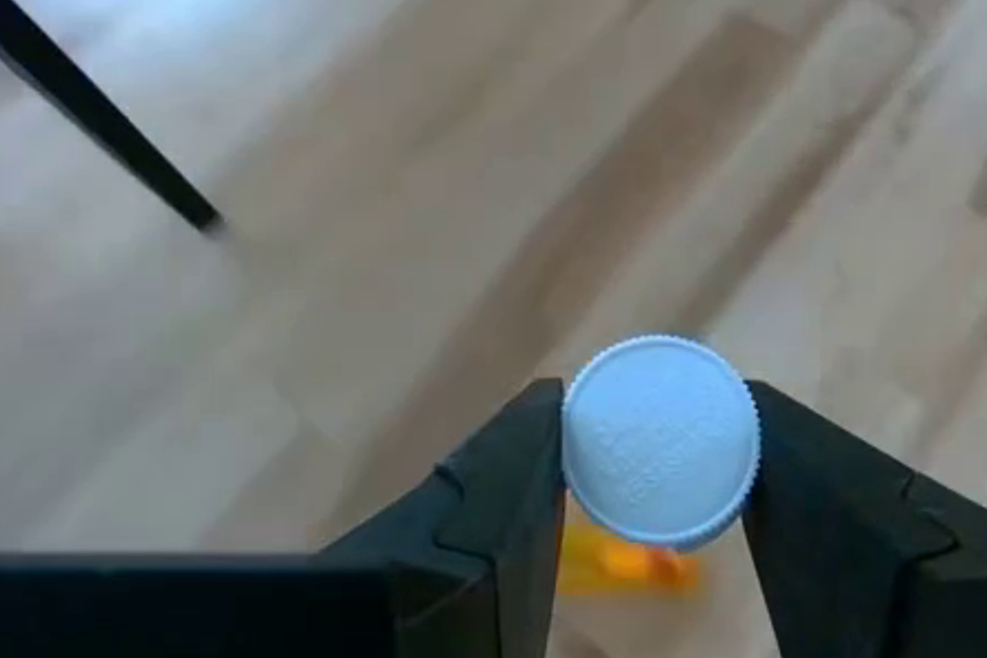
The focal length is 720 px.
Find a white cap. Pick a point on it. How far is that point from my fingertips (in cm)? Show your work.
Where the fingertips would meet: at (662, 416), depth ≈ 11.0 cm
White cap: at (656, 439), depth ≈ 9.0 cm
Ahead = object depth - fingertip depth = 9.0 - 11.0 = -2.0 cm
Right of the fingertips ≈ -0.2 cm
Down from the fingertips ≈ -0.1 cm
Total distance = sqrt(ahead^2 + right^2 + down^2) = sqrt((-2.0)^2 + (-0.2)^2 + (-0.1)^2) = 2.0 cm
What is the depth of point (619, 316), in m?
0.30
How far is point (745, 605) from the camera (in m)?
0.27
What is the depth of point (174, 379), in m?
0.29
